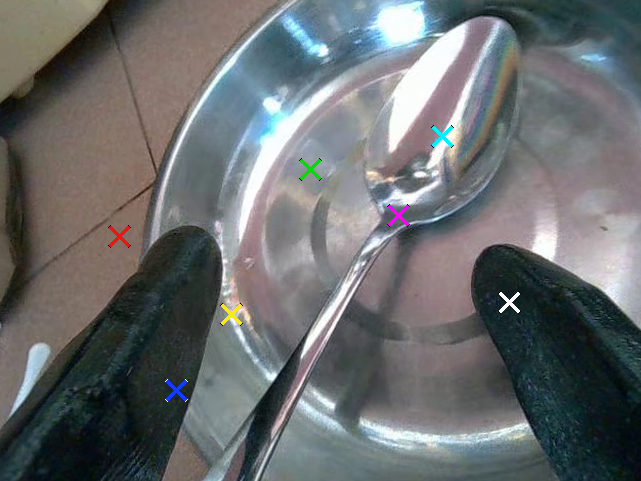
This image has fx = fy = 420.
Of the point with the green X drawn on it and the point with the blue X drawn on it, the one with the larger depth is the point with the green X drawn on it.
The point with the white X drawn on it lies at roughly 8.8 cm from the camera.
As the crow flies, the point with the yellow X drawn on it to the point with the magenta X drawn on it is 6.4 cm.
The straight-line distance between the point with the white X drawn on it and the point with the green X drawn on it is 8.3 cm.
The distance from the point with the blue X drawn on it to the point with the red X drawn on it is 12.8 cm.
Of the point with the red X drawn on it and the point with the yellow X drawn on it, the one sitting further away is the point with the red X drawn on it.
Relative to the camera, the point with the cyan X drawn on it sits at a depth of 11.2 cm.
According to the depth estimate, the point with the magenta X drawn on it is 11.7 cm from the camera.
